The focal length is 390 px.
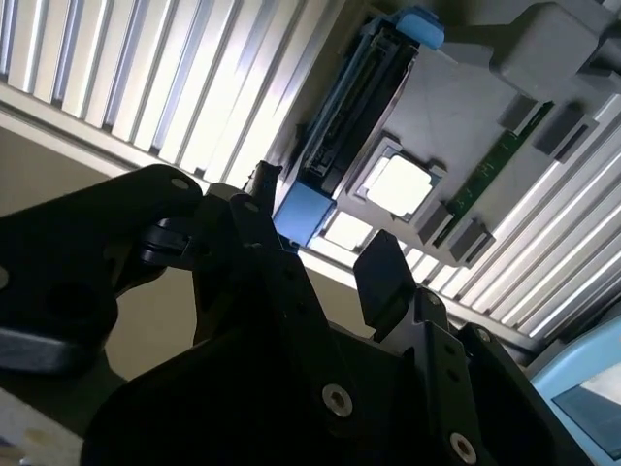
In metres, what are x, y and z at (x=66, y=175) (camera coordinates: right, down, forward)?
(-0.220, -0.051, 0.346)

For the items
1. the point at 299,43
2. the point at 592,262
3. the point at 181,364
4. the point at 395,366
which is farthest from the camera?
the point at 592,262

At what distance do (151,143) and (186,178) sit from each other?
0.825ft

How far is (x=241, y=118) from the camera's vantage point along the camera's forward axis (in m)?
0.313

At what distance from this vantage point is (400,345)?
0.348ft

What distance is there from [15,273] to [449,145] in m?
0.298

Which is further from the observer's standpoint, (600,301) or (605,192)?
(600,301)

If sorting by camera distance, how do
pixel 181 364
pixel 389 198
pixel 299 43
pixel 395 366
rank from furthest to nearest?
1. pixel 389 198
2. pixel 299 43
3. pixel 395 366
4. pixel 181 364

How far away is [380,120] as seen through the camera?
15.4cm

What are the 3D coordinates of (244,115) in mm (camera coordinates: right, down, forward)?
(-53, -94, 311)

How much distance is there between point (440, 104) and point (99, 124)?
0.910 feet

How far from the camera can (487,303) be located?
391 millimetres

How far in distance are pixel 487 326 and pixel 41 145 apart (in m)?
0.466

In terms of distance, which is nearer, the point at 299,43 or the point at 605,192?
the point at 299,43

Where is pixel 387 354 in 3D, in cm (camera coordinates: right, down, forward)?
(1.9, 3.0, 9.3)

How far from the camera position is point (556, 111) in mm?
282

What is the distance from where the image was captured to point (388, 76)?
0.471 feet

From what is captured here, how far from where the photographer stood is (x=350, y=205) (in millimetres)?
337

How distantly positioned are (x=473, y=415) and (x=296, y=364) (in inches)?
1.52

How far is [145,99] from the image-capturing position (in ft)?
1.018

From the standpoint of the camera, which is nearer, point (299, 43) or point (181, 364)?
point (181, 364)

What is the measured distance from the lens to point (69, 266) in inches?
2.66

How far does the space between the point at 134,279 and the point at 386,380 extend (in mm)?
64
